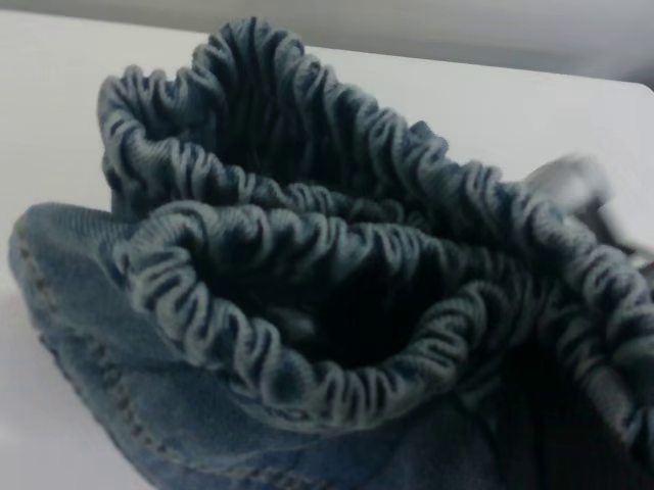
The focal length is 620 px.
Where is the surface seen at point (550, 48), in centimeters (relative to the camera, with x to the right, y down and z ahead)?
(21.8, -20.6, 63.6)

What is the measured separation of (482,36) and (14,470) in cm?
53.3

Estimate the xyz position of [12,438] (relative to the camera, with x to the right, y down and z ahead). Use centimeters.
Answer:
(-13.3, 7.7, 26.2)

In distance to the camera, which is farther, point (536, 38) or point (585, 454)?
point (536, 38)

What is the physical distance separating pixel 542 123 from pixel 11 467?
0.482 m

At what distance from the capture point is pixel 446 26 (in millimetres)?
585

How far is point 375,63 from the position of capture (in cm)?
49.1

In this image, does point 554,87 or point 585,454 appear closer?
point 585,454

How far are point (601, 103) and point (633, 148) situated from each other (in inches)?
2.10

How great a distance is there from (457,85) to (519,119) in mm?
66

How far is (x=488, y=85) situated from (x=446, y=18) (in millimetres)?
82

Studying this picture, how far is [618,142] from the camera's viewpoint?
0.603 metres

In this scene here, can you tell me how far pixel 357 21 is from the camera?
0.558 meters

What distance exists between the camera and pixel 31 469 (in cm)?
26.0

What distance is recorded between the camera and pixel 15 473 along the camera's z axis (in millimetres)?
257

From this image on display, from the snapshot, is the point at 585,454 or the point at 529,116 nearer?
the point at 585,454

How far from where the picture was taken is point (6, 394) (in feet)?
0.886

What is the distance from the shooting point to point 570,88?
605 millimetres

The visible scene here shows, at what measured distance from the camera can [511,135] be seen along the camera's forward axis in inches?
20.89

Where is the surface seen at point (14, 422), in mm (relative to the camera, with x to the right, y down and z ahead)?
(-134, 71, 265)

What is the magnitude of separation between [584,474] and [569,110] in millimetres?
562
